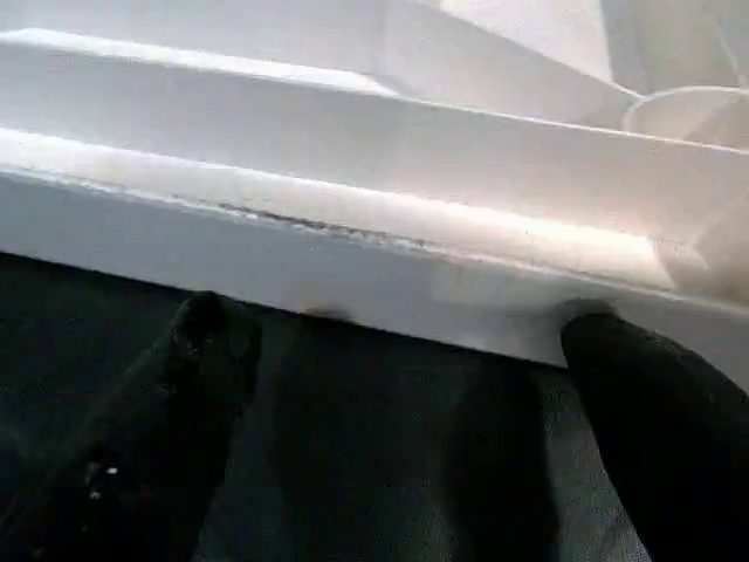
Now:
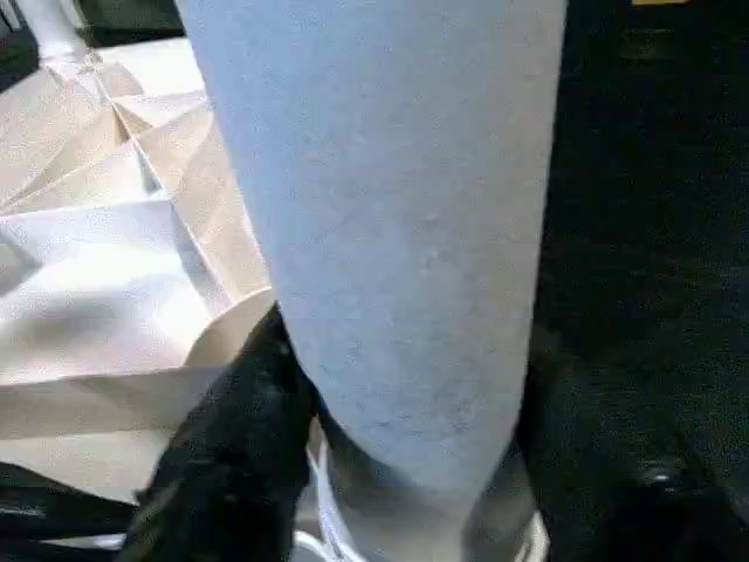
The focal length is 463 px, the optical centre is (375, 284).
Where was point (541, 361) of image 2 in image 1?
on the gripper
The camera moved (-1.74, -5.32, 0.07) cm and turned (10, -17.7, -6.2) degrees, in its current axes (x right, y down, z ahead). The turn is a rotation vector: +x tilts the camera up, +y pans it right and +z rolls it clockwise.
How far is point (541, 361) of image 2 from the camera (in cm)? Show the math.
Match in image 1: it moves with the camera, so can't triangulate
Depth by eye ~ 8.1 cm
